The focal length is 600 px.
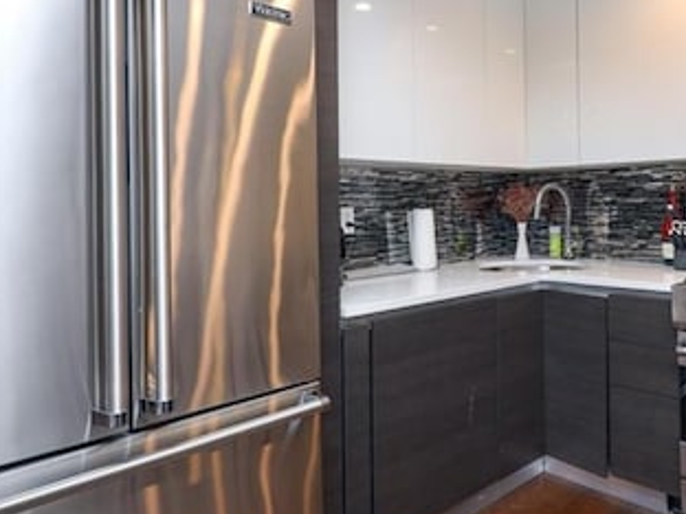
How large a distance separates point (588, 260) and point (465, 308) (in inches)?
45.8

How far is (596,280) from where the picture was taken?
2235 millimetres

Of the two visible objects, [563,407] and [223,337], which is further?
[563,407]

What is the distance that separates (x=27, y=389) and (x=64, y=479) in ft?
0.62

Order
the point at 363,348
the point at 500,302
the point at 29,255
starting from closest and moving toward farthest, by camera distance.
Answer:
the point at 29,255 → the point at 363,348 → the point at 500,302

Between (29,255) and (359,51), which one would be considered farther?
(359,51)

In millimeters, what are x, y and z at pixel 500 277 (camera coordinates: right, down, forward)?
(645, 85, 2374)

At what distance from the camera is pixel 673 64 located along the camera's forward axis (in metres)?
2.21

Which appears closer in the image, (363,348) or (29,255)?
(29,255)

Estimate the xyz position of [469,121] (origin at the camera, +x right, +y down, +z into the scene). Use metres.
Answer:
(0.58, -0.61, 2.61)

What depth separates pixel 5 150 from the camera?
125cm

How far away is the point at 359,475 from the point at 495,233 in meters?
1.73

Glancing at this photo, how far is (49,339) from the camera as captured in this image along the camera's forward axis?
132 cm

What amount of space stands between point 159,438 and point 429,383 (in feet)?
2.99

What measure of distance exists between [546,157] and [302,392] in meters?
1.76

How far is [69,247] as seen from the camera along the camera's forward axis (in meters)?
1.33

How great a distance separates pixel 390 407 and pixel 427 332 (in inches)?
10.4

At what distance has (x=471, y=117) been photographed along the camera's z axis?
2.62 meters

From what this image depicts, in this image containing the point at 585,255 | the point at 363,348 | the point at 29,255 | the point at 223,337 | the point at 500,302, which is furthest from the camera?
the point at 585,255

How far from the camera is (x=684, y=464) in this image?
2007mm

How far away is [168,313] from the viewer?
1401 mm

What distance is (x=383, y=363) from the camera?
6.39 ft

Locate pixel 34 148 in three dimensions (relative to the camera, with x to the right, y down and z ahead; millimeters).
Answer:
(-558, -214, 1278)
